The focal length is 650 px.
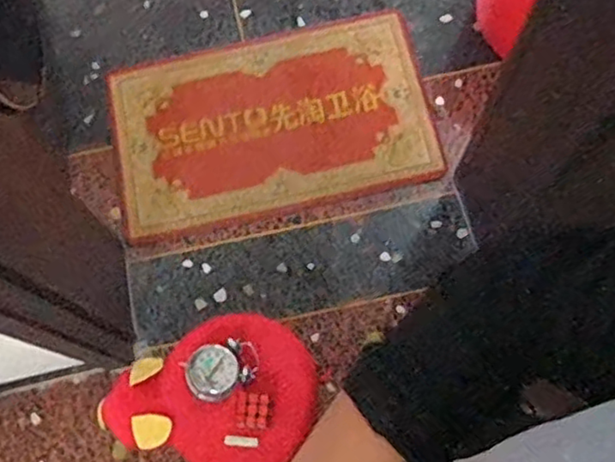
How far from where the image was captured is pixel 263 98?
1.532 metres

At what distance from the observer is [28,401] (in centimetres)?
130.6

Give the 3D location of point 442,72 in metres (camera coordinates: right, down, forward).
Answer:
(0.313, -0.369, 1.520)

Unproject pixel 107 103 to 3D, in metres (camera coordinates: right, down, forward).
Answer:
(-0.468, -0.299, 1.499)

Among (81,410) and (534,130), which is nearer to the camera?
(534,130)

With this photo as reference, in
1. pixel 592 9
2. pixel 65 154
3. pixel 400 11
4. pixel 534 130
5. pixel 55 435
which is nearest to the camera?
pixel 592 9

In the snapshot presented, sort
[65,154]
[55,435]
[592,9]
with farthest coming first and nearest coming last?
[65,154], [55,435], [592,9]

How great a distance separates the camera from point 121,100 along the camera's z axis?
1.501m

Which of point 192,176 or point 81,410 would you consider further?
point 192,176

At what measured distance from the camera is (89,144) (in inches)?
57.54

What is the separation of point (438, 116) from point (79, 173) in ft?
2.700

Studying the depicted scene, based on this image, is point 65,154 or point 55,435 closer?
point 55,435

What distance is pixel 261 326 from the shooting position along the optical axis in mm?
1149

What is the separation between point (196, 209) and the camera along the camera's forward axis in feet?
4.723

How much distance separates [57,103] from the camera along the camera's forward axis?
1454 mm

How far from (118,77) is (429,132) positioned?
2.420ft

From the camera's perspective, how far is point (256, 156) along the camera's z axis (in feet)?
4.818

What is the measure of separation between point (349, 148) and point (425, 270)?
326mm

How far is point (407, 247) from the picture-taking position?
1.410 metres

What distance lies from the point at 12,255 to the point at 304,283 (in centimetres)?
59.5

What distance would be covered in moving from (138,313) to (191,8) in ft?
2.499

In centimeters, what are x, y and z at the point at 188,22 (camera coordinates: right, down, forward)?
(-29.3, -51.0, 157.7)

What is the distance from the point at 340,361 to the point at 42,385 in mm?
619
